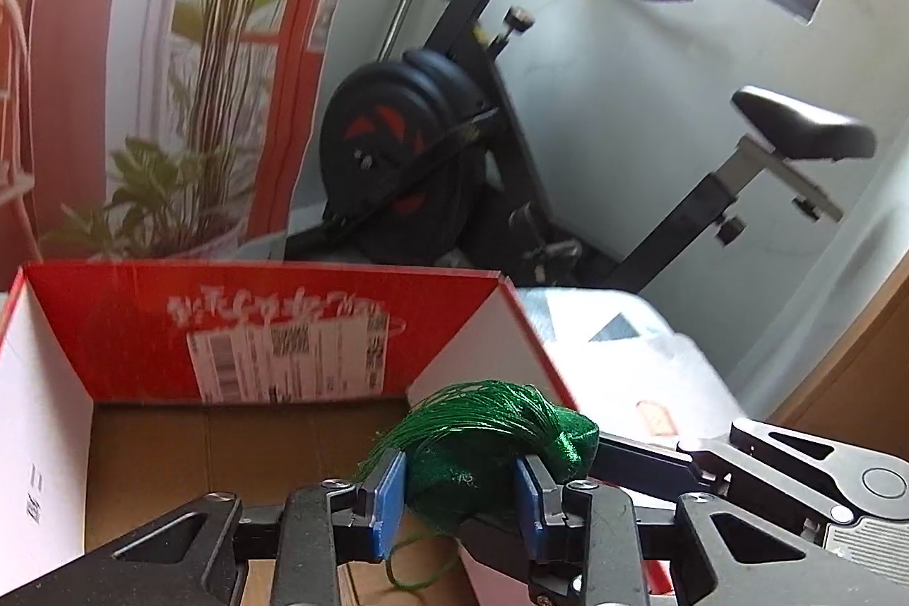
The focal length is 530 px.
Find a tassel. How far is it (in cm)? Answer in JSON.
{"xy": [470, 460], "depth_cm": 15.0}
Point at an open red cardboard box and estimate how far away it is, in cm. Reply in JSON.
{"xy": [138, 319], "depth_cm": 27.4}
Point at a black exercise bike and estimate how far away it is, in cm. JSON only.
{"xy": [441, 143], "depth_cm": 100.3}
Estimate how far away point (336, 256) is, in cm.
132.4
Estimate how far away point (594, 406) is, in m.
0.489
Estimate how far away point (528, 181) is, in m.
0.967
